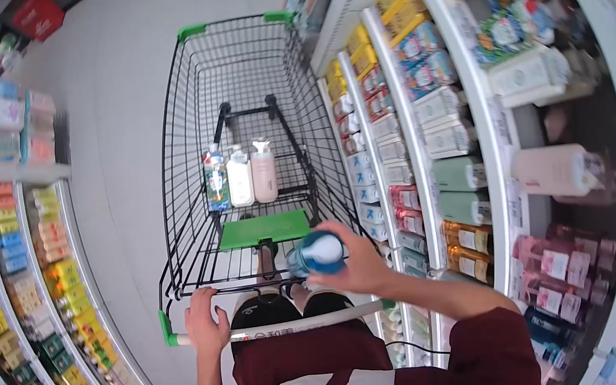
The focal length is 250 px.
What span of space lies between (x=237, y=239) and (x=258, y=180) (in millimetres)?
280

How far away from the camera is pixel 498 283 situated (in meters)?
0.417

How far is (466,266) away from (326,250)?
510 mm

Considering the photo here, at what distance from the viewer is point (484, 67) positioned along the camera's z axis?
1.214ft

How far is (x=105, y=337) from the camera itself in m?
1.027

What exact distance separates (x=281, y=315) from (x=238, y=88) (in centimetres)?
82.0

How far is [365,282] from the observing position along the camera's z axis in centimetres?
35.1

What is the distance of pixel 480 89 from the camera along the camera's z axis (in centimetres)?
37.7

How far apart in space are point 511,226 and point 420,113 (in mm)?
384

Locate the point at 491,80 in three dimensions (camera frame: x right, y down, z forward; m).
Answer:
(0.367, -0.228, 0.370)

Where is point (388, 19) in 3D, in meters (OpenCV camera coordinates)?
(0.244, -0.526, 0.605)

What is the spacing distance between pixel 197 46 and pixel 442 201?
0.909 metres

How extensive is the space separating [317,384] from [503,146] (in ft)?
1.756

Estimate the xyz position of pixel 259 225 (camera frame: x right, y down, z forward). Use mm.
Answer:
(-144, 97, 733)

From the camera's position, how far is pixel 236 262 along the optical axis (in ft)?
3.521

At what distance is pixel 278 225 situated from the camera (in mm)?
719

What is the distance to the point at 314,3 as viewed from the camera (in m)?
0.758

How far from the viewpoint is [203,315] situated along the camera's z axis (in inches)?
16.51
